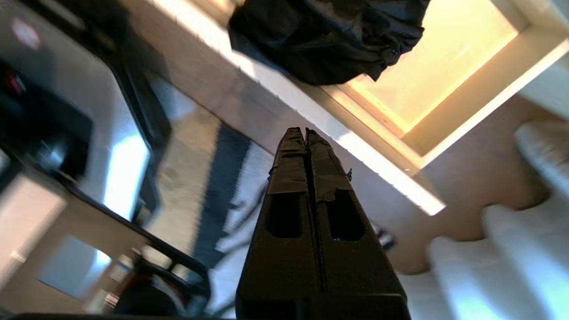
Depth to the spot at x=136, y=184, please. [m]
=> The depth is 0.535 m.
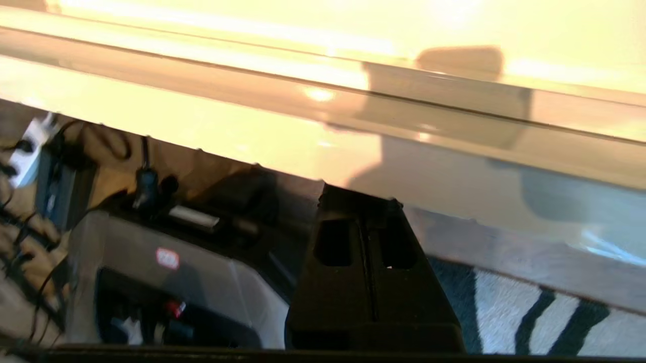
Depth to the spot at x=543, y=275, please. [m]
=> The depth is 0.506 m.
